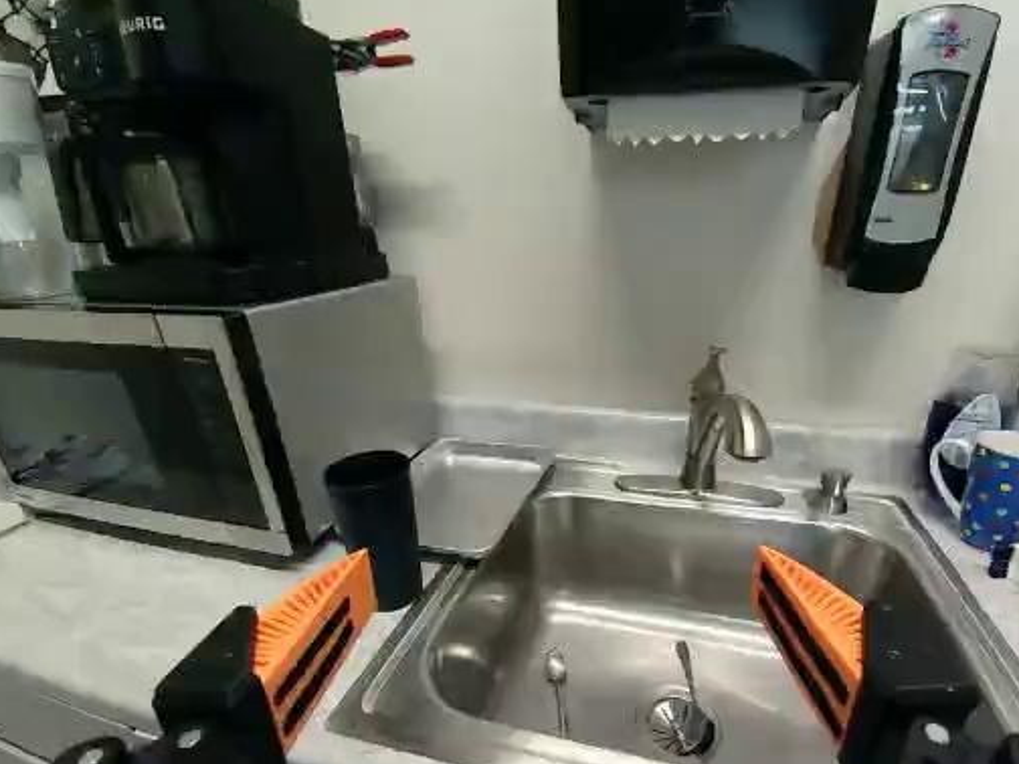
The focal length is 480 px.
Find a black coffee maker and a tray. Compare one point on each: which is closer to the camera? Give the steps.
Black coffee maker: pixel (201, 160), depth ≈ 56.9 cm
Tray: pixel (470, 484), depth ≈ 80.3 cm
Depths: 56.9 < 80.3
Answer: black coffee maker
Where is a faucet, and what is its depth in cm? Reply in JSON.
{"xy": [708, 427], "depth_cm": 66.3}
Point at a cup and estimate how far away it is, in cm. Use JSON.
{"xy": [1013, 471], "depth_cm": 56.0}
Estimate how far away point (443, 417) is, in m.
0.917
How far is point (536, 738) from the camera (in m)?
0.405
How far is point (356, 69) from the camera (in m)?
0.640
